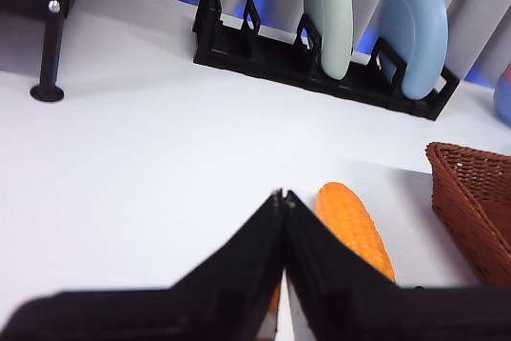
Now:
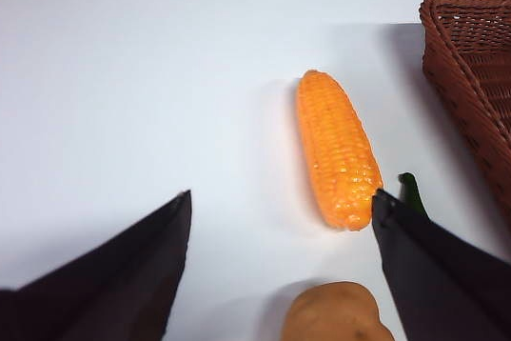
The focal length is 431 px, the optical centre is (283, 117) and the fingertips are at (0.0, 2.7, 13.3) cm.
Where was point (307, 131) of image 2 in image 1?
[325, 223]
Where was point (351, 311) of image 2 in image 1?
out of view
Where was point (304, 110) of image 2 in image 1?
[322, 208]
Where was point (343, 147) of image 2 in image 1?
[357, 235]
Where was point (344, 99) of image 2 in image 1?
[359, 202]
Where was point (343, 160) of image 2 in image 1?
[357, 245]
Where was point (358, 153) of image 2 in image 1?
[370, 242]
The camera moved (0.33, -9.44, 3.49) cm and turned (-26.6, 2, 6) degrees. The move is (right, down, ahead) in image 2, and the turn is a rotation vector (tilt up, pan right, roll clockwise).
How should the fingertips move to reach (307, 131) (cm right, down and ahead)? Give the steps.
In image 1: (325, 223)
Lens distortion: small
Without the rotation = (325, 223) rotated by (26.6, -2, -6) degrees = (310, 15)
Parallax in y = 15 - 131 = -116 px
Pixels from centre = 15 - 117 = -102 px
Depth = (focal length * move down - pixels from centre * move ahead) / parallax = (431 * (-9.44) - (-102) * 3.49) / (-116) = (-4068.64 - (-355.98)) / (-116) = -3712.66 / (-116) = 32.0 cm
Right of the camera = (x - centre x) * depth / focal length = (307 - 283) * 32.0 / 431 = 1.8 cm
Down from the camera = (y - centre y) * depth / focal length = (131 - 117) * 32.0 / 431 = 1.0 cm
Offset = (right, down, depth) - fingertips = (1.8, 1.0, 32.0) - (0.0, 2.7, 13.3) = (1.8, -1.7, 18.7) cm
Between the fingers? no
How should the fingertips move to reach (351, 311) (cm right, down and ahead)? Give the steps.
In image 1: out of view, so can't triangulate
Depth: about 23.5 cm
Right of the camera = (x - centre x) * depth / focal length = (351 - 283) * 23.5 / 431 = 3.7 cm
Down from the camera = (y - centre y) * depth / focal length = (311 - 117) * 23.5 / 431 = 10.6 cm
Offset = (right, down, depth) - fingertips = (3.7, 10.6, 23.5) - (0.0, 2.7, 13.3) = (3.7, 7.9, 10.2) cm
Between the fingers? no
